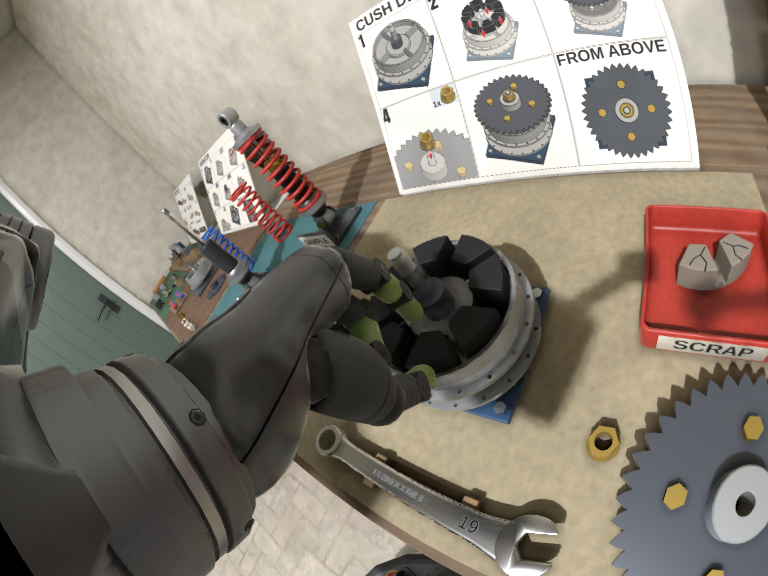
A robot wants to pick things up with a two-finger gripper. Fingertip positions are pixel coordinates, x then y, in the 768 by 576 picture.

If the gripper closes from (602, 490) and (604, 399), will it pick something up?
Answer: Yes

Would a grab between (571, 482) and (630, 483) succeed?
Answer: No

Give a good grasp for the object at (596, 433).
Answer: [[574, 445], [632, 441]]

